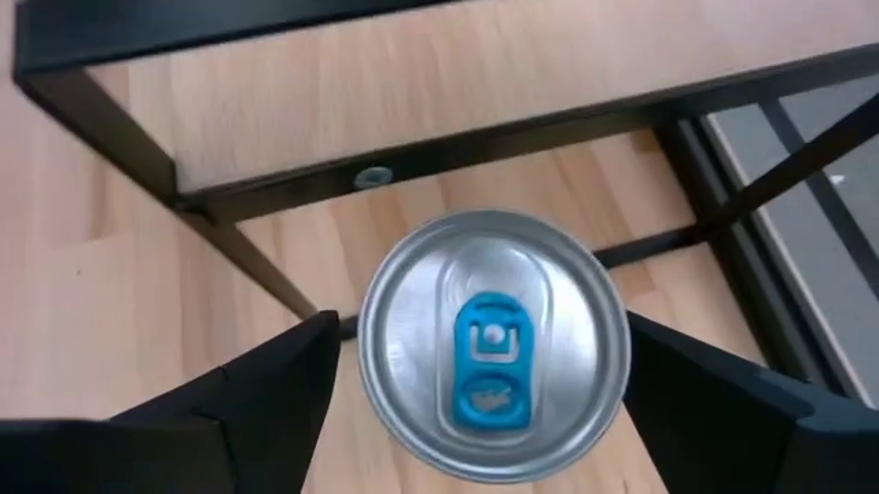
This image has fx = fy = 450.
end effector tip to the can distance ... 25 mm.
